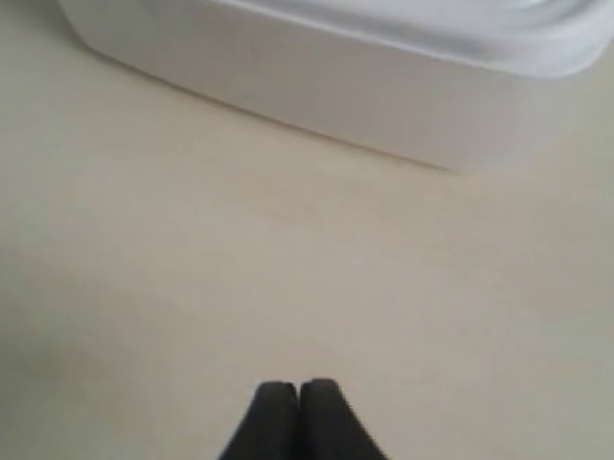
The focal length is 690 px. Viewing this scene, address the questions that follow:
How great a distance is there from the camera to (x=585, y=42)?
0.160 meters

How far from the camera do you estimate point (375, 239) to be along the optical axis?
21.6 centimetres

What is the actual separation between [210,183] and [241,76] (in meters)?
0.038

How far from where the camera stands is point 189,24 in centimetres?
21.3

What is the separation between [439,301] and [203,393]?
74 millimetres

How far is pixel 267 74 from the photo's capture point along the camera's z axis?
217 millimetres

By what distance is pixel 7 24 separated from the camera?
292 mm

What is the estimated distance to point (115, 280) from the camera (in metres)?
0.221

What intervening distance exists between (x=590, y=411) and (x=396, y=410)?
50mm

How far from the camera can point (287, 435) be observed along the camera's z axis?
0.311 ft

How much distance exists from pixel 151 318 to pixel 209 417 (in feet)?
0.123

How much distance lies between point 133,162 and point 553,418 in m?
0.158

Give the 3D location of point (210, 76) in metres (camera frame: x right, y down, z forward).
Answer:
(-0.033, -0.053, 0.236)

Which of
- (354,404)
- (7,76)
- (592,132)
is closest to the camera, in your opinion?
(354,404)

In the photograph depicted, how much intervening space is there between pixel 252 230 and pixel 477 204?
0.235 ft

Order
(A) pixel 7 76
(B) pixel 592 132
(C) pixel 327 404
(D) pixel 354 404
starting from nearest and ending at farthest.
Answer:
(C) pixel 327 404 < (D) pixel 354 404 < (B) pixel 592 132 < (A) pixel 7 76

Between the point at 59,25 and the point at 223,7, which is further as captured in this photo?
the point at 59,25

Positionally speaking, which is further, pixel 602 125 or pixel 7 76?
pixel 7 76

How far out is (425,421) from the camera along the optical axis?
186 millimetres

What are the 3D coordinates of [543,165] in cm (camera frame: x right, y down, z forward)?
(7.4, -2.0, 22.0)

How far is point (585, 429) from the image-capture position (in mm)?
180

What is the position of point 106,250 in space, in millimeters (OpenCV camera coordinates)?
(-67, 7, 228)

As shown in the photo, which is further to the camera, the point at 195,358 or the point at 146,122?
the point at 146,122
